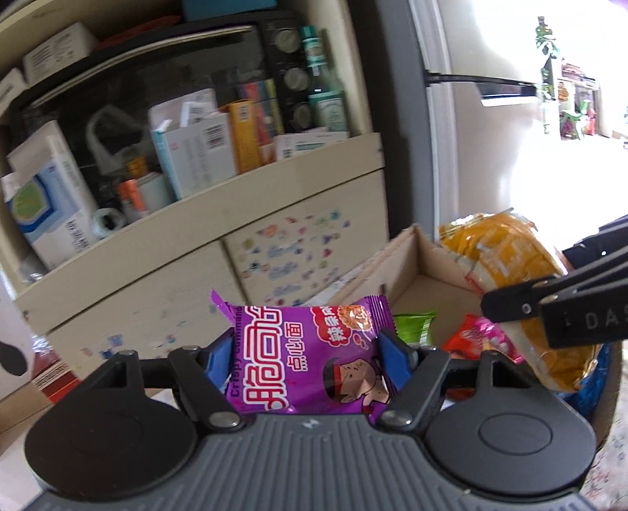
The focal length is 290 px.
i need the depth for the surface at column 413, row 362
Report lengths in cm. Answer in JSON.
Answer: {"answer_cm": 9.9}
closest to cam between the surface at column 241, row 132 and the surface at column 228, row 416? Answer in JSON.
Answer: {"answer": "surface at column 228, row 416"}
Give the range difference of the surface at column 413, row 133 relative to the surface at column 324, row 135. Report lengths in cm. Answer in JSON.
Answer: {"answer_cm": 6.7}
Less than 70 cm between the lens and the surface at column 138, row 170? Answer in JSON.
Answer: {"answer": true}
Is the surface at column 184, row 97 at less than 15 cm from the camera? Answer in JSON.
Answer: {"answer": false}
What is the direct line distance between the surface at column 413, row 133 and the surface at column 413, row 362? Report lengths in cm. Answer in JSON.
Answer: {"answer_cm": 44.9}
How far is it from the surface at column 324, row 135 over to the surface at column 241, row 132? Report lengths in cm. Answer in JSON.
Answer: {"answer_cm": 11.5}
Find the real distance, not the image one, between the surface at column 138, row 170 and the surface at column 184, row 97. Report lengths in cm. Answer in JSON.
Answer: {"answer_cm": 10.5}
